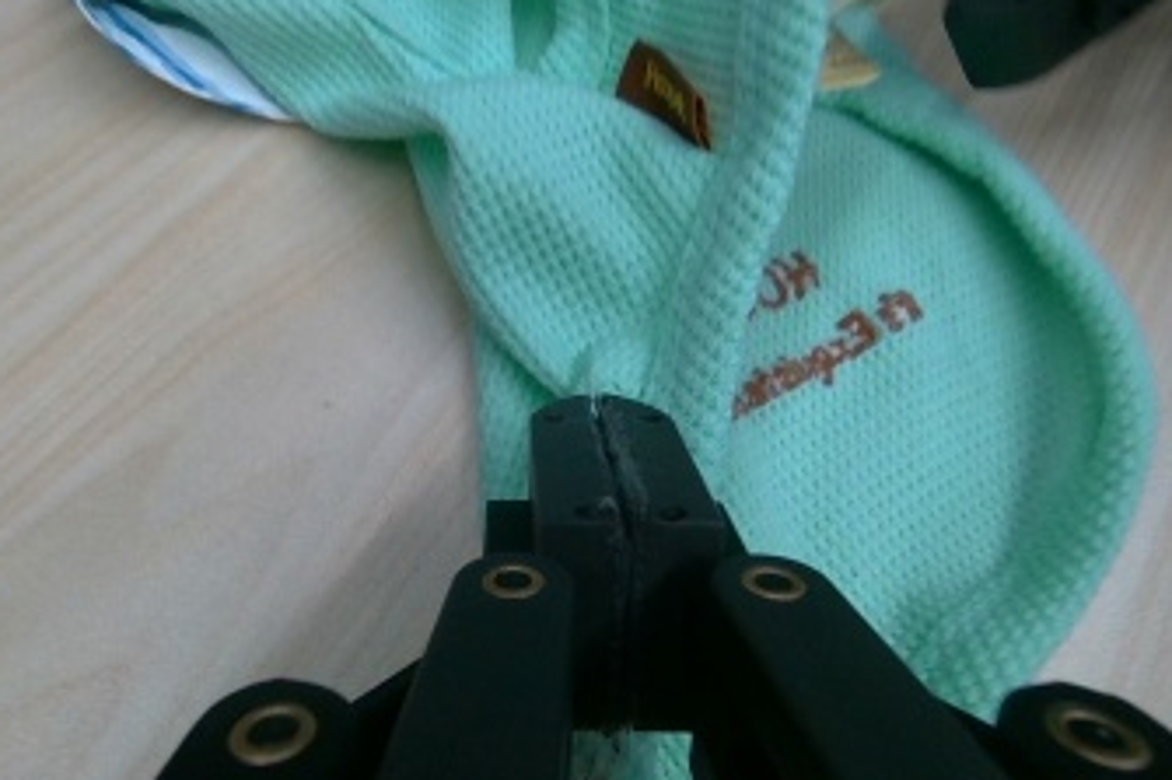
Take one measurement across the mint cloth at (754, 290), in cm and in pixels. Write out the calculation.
Actual size ≈ 19.2 cm
Opposite edges: (231, 57), (1145, 464)
Size in the image = √((1145 - 231)² + (464 - 57)²) = 1001 px
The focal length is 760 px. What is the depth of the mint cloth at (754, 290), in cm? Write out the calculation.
Distance = focal length · actual size / size in the image = 760 · 19.2 / 1001 = 14.6 cm
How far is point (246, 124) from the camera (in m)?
0.159
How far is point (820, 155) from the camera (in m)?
0.164
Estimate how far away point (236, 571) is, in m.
0.123
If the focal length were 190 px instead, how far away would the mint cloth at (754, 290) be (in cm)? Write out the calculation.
Distance = focal length · actual size / size in the image = 190 · 19.2 / 1001 = 3.6 cm
